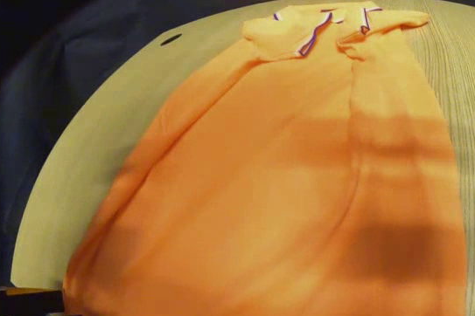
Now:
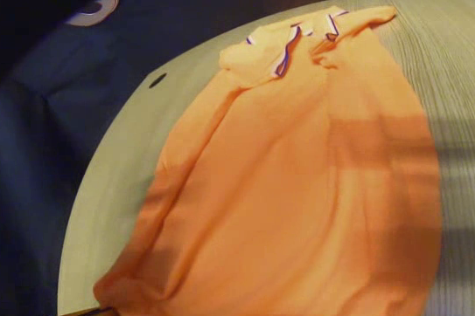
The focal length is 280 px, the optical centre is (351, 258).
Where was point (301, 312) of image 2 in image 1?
[285, 291]
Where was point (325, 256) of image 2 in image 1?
[320, 239]
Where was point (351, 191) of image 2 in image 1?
[357, 180]
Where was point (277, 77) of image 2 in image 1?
[299, 56]
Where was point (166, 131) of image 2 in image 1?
[169, 88]
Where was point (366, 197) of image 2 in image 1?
[370, 189]
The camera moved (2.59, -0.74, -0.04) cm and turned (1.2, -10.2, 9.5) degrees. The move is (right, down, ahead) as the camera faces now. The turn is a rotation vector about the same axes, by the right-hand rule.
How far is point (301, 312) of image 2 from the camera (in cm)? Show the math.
Same point in image 1: (285, 291)
Lens distortion: too large to triangulate
Depth ≈ 17.0 cm
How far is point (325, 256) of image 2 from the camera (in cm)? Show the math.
Same point in image 1: (320, 239)
Lens distortion: small
Corrected for the turn = (320, 239) rotated by (-1.2, 10.2, -9.5) degrees = (368, 246)
Disparity in x = 368 − 325 = 43 px
Pixels from centre = 368 − 351 = 17 px
Depth = (focal length × move right − pixels from centre × move ahead) / disparity = (280 × 2.59 − 17 × (-0.04)) / 43 = (725.2 − (-0.68)) / 43 = 725.88 / 43 = 16.9 cm
